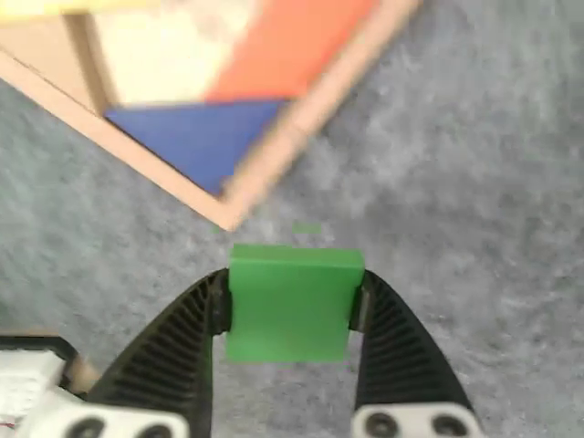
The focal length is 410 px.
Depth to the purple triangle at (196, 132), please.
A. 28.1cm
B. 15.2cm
B. 15.2cm
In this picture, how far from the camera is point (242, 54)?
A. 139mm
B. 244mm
A. 139mm
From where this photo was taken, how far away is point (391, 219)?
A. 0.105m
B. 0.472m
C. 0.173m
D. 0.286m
C. 0.173m
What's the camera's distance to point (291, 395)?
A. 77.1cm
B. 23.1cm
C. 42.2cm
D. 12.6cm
B. 23.1cm
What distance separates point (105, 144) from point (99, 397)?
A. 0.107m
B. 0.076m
A. 0.107m
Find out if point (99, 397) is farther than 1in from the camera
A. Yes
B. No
A. Yes
